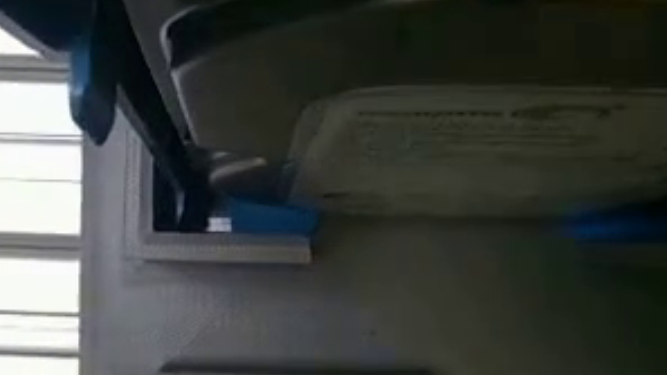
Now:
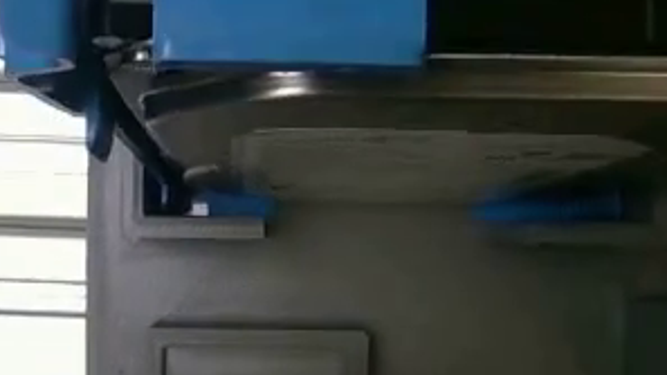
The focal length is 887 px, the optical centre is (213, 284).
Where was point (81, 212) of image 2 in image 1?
[74, 228]
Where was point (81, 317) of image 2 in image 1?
[73, 357]
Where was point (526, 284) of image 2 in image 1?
[626, 317]
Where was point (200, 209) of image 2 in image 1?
[222, 226]
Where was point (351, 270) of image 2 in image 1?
[409, 300]
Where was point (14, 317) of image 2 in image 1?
out of view
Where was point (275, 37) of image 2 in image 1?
out of view
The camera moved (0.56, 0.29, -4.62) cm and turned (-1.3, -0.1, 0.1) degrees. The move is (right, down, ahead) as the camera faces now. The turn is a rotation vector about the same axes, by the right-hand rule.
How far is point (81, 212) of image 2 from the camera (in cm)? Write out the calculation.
Same point in image 1: (74, 228)
Lens distortion: small
Without the rotation = (74, 228) rotated by (1.3, 0.1, -0.1) degrees = (75, 208)
Shift in x = 75 − 81 = -6 px, too small to triangulate
Estimated depth ≈ 24.7 cm
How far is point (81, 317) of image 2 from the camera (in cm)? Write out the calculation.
Same point in image 1: (73, 357)
Lens distortion: small
Without the rotation = (73, 357) rotated by (1.3, 0.1, -0.1) degrees = (75, 337)
Shift in y = 337 − 317 = 20 px
Pixels from centre = 337 − 284 = 53 px
Depth = (focal length × move down − pixels from centre × move ahead) / shift = (887 × 0.29 − 53 × (-4.62)) / 20 = (257.23 − (-244.86)) / 20 = 502.09 / 20 = 25.1 cm
